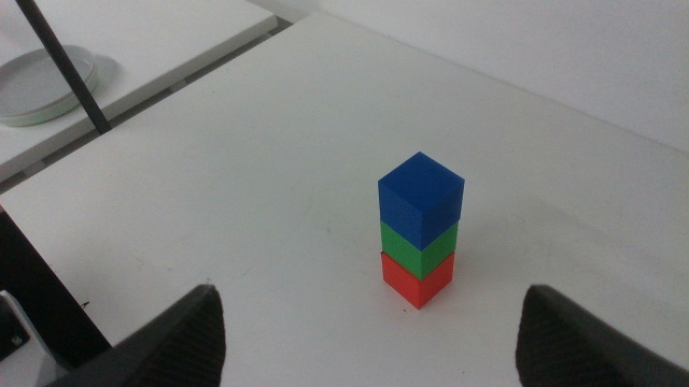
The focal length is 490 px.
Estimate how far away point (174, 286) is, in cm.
52.6
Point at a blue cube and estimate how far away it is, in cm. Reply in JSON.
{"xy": [419, 199], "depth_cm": 37.8}
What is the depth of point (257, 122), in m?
0.69
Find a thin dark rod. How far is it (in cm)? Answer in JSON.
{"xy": [65, 66], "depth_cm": 63.8}
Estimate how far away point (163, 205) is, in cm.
60.4
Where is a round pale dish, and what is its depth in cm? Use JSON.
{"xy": [48, 83], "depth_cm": 77.7}
